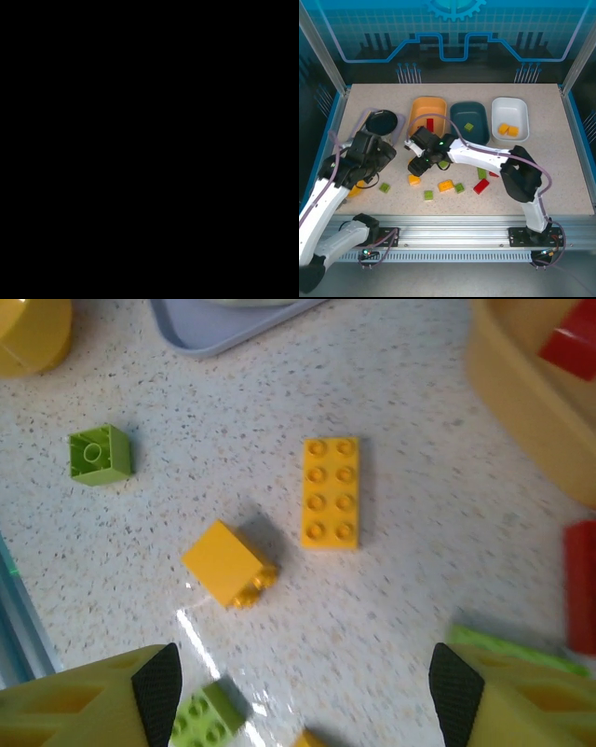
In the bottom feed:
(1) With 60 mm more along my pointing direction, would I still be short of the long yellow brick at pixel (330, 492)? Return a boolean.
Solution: true
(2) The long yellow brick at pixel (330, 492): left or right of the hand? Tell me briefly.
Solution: Confirmed: right.
